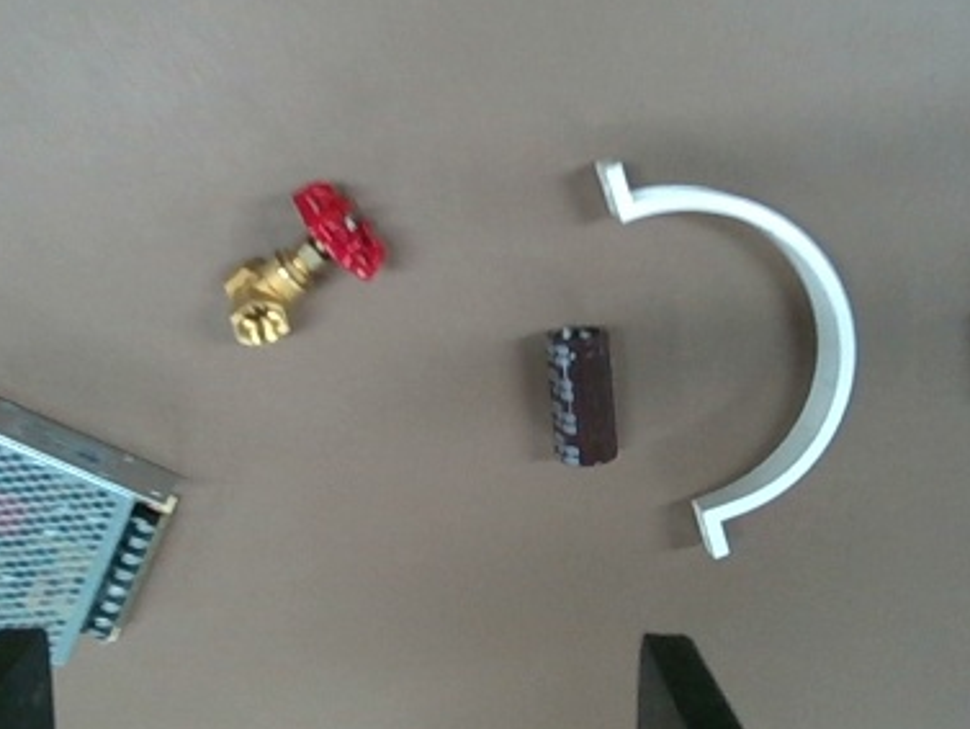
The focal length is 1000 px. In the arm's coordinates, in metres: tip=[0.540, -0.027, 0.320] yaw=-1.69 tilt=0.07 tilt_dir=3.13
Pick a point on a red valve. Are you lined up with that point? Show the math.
Red valve: at (338, 227)
Where the gripper would land: (381, 333)
Offset right in the picture: about -0.018 m
Offset up in the picture: about 0.054 m
Picture right, in the arm's axes = (cos(yaw), sin(yaw)) = (cos(-1.69), sin(-1.69)) = (-0.119, -0.993)
Picture up, in the arm's axes = (-sin(yaw), cos(yaw)) = (0.993, -0.119)
Move = offset right * picture right + offset up * picture up = -0.018 * (-0.119, -0.993) + 0.054 * (0.993, -0.119) = (0.056, 0.011) m
Goal = tip + move = (0.540, -0.027) + (0.056, 0.011) = (0.596, -0.016) m
Distance to move = sqrt(0.056^2 + 0.011^2) = 0.057 m
Lined up (within 0.02 m)? 0.057 >= 0.02, so no
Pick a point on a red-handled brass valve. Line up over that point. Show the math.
Red-handled brass valve: at (263, 287)
Where the gripper would land: (381, 333)
Offset right in the picture: about -0.053 m
Offset up in the picture: about 0.027 m
Picture right, in the arm's axes = (cos(yaw), sin(yaw)) = (cos(-1.69), sin(-1.69)) = (-0.119, -0.993)
Picture up, in the arm's axes = (-sin(yaw), cos(yaw)) = (0.993, -0.119)
Move = offset right * picture right + offset up * picture up = -0.053 * (-0.119, -0.993) + 0.027 * (0.993, -0.119) = (0.033, 0.049) m
Goal = tip + move = (0.540, -0.027) + (0.033, 0.049) = (0.573, 0.022) m
Distance to move = sqrt(0.033^2 + 0.049^2) = 0.059 m
Lined up already (within 0.02 m)? 0.059 >= 0.02, so no
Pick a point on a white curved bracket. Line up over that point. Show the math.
White curved bracket: at (814, 428)
Where the gripper would land: (381, 333)
Offset right in the picture: about 0.206 m
Offset up in the picture: about -0.047 m
Picture right, in the arm's axes = (cos(yaw), sin(yaw)) = (cos(-1.69), sin(-1.69)) = (-0.119, -0.993)
Picture up, in the arm's axes = (-sin(yaw), cos(yaw)) = (0.993, -0.119)
Move = offset right * picture right + offset up * picture up = 0.206 * (-0.119, -0.993) + (-0.047) * (0.993, -0.119) = (-0.071, -0.199) m
Goal = tip + move = (0.540, -0.027) + (-0.071, -0.199) = (0.469, -0.226) m
Distance to move = sqrt((-0.071)^2 + (-0.199)^2) = 0.211 m
Lined up already (within 0.02 m)? 0.211 >= 0.02, so no
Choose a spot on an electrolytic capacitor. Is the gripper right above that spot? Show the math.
Electrolytic capacitor: at (580, 349)
Where the gripper would land: (381, 333)
Offset right in the picture: about 0.091 m
Offset up in the picture: about -0.003 m
Picture right, in the arm's axes = (cos(yaw), sin(yaw)) = (cos(-1.69), sin(-1.69)) = (-0.119, -0.993)
Picture up, in the arm's axes = (-sin(yaw), cos(yaw)) = (0.993, -0.119)
Move = offset right * picture right + offset up * picture up = 0.091 * (-0.119, -0.993) + (-0.003) * (0.993, -0.119) = (-0.014, -0.090) m
Goal = tip + move = (0.540, -0.027) + (-0.014, -0.090) = (0.526, -0.117) m
Distance to move = sqrt((-0.014)^2 + (-0.090)^2) = 0.091 m
Lined up (within 0.02 m)? 0.091 >= 0.02, so no
